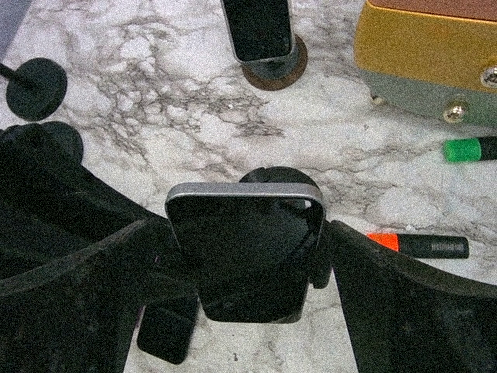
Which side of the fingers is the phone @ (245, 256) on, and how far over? 0.3 cm to the right.
